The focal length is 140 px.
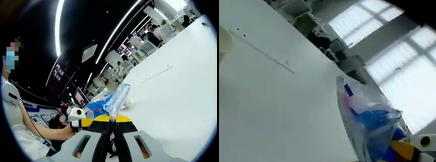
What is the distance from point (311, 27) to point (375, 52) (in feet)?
4.811

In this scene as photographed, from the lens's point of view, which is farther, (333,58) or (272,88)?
(333,58)

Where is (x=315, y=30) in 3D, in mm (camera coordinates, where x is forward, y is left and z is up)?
(2892, 288, 1054)

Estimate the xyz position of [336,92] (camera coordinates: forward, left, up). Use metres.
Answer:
(0.769, -0.046, -0.063)

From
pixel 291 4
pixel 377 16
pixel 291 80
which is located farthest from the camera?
pixel 377 16

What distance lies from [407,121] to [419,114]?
9.05 inches

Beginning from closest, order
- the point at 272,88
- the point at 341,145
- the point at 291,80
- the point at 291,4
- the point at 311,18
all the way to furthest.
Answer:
the point at 272,88 → the point at 341,145 → the point at 291,80 → the point at 291,4 → the point at 311,18

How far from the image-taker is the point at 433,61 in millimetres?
2133

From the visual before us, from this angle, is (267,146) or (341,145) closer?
(267,146)

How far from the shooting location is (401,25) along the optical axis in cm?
283.5

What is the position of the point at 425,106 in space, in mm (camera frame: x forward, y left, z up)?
(1933, -1594, -388)

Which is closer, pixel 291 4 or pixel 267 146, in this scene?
pixel 267 146

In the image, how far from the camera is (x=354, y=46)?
327.6cm

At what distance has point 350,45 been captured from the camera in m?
3.364

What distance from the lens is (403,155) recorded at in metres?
0.165

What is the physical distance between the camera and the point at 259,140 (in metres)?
0.212

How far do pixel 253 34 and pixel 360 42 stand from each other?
307.3cm

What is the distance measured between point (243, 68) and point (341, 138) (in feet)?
1.203

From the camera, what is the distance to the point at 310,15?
3.016 meters

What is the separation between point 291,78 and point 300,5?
1816mm

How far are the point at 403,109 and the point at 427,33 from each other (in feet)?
5.908

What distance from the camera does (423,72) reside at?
2.174m

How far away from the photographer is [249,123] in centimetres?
22.1
